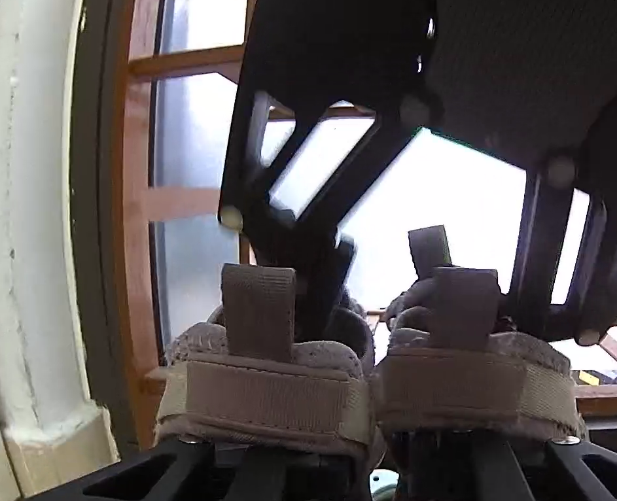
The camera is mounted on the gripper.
1. camera to the point at (x=400, y=212) distance pls
(in inches)
20.8
2. Of the point at (x=3, y=353) and the point at (x=262, y=464), which is a longer way from the camera?
point at (x=3, y=353)
3. Based on this photo, what's the distance between the point at (x=400, y=212) and the point at (x=180, y=177)? (in inches)
10.3
4. Checking: how far is the point at (x=415, y=418) from my camera right now? (in inches)
3.8
5. I want to know how far the point at (x=3, y=353) is from the point at (x=178, y=323). (in inches)
9.2
6. What is the Euclidean distance between the point at (x=262, y=464) and the point at (x=415, y=418)? (in inches)
1.3
7. Guess how far the point at (x=206, y=177) is from the lens. (in inches)
22.4
8. Are the camera and the point at (x=180, y=177) separated by more than 16 in?
Yes.
